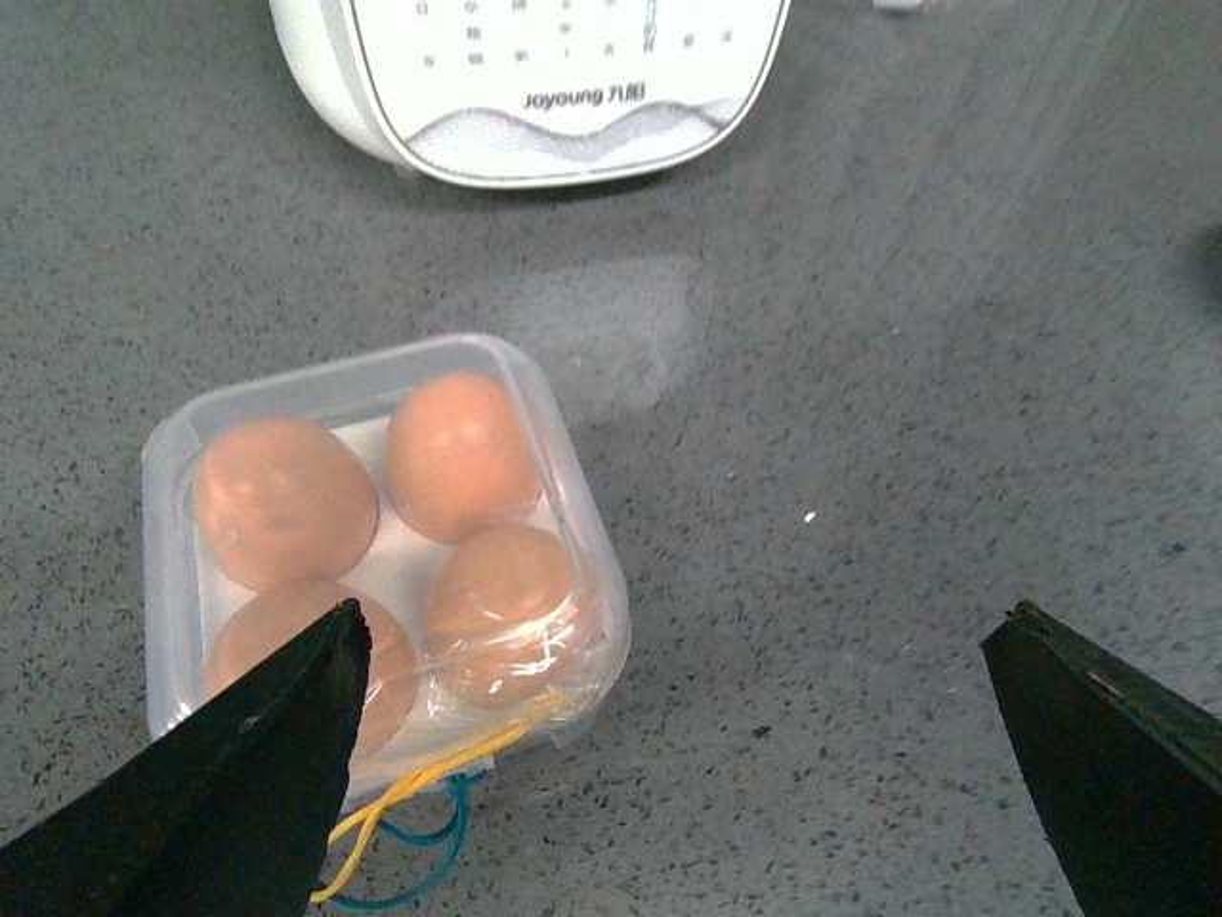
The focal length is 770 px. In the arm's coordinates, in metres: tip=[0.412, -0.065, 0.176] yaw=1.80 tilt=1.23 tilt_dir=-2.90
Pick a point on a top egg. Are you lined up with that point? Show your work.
Top egg: at (461, 463)
Going straight down, the gripper lands at: (643, 856)
Offset right in the picture ≈ -0.044 m
Offset up in the picture ≈ 0.070 m
Picture right, in the arm's axes = (cos(yaw), sin(yaw)) = (cos(1.80), sin(1.80)) = (-0.227, 0.974)
Picture up, in the arm's axes = (-sin(yaw), cos(yaw)) = (-0.974, -0.227)
Move = offset right * picture right + offset up * picture up = -0.044 * (-0.227, 0.974) + 0.070 * (-0.974, -0.227) = (-0.058, -0.059) m
Target = tip + move = (0.412, -0.065) + (-0.058, -0.059) = (0.354, -0.124) m
Distance to move = sqrt((-0.058)^2 + (-0.059)^2) = 0.083 m
Lined up (within 0.02 m)? 0.083 >= 0.02, so no
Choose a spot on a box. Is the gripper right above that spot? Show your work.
Box: at (346, 386)
Going straight down, the gripper lands at: (643, 856)
Offset right in the picture ≈ -0.075 m
Offset up in the picture ≈ 0.089 m
Picture right, in the arm's axes = (cos(yaw), sin(yaw)) = (cos(1.80), sin(1.80)) = (-0.227, 0.974)
Picture up, in the arm's axes = (-sin(yaw), cos(yaw)) = (-0.974, -0.227)
Move = offset right * picture right + offset up * picture up = -0.075 * (-0.227, 0.974) + 0.089 * (-0.974, -0.227) = (-0.070, -0.093) m
Target = tip + move = (0.412, -0.065) + (-0.070, -0.093) = (0.342, -0.158) m
Distance to move = sqrt((-0.070)^2 + (-0.093)^2) = 0.116 m
Lined up (within 0.02 m)? 0.116 >= 0.02, so no
